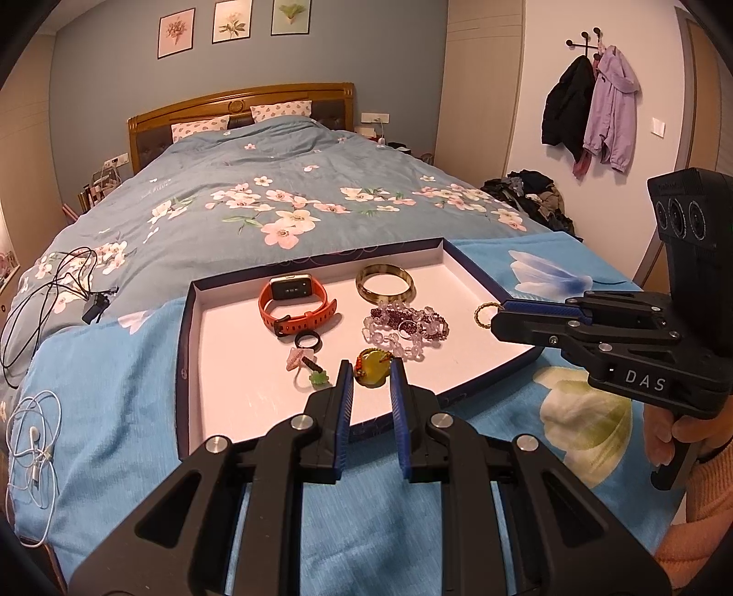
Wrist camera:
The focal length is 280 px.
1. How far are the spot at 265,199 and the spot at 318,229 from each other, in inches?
Looks like 9.8 inches.
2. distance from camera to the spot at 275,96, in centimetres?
Estimated at 160.1 centimetres.
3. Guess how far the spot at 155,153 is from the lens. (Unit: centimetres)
Roughly 142.6 centimetres from the viewpoint.
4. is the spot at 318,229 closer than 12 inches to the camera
No
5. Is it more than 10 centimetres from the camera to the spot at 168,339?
Yes
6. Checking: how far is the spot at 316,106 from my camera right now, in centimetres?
172.2 centimetres, roughly.
